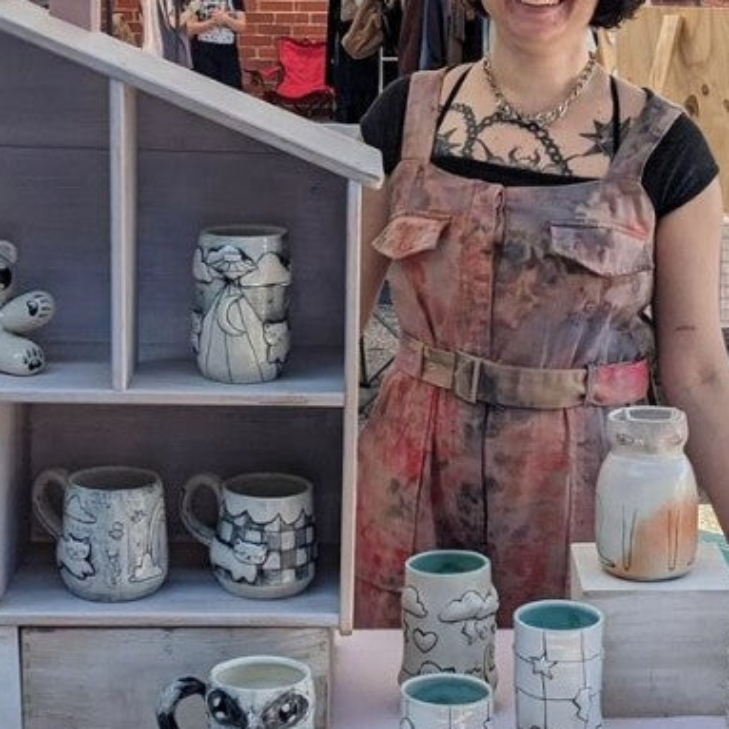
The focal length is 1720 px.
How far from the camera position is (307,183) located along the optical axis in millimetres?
1582

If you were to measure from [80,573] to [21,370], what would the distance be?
7.1 inches

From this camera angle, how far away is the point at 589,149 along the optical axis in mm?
1853

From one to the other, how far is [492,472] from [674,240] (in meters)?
0.32

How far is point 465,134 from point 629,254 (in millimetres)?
226

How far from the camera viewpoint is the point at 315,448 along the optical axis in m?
1.62

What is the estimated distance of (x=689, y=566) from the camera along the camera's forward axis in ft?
5.02

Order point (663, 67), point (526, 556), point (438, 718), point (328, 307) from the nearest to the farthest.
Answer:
point (438, 718) < point (328, 307) < point (526, 556) < point (663, 67)

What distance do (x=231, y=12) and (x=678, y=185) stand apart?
8208 mm

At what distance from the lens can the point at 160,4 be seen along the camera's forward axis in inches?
384

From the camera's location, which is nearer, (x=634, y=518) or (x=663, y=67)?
(x=634, y=518)

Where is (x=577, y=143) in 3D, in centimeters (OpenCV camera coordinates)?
(23, -24, 186)

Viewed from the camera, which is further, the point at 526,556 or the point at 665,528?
the point at 526,556

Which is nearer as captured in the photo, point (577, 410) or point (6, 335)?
point (6, 335)

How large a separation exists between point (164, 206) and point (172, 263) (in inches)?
2.1

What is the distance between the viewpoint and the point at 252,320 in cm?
144

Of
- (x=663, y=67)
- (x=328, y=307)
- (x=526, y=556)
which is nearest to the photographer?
(x=328, y=307)

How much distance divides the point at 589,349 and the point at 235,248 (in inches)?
21.7

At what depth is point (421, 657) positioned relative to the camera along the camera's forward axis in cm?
153

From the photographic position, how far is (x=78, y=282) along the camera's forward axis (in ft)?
5.20

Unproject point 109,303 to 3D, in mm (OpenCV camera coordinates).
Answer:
(-237, -57, 1592)

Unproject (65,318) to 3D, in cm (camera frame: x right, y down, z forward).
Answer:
(-28, -4, 159)

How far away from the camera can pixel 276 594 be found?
147cm
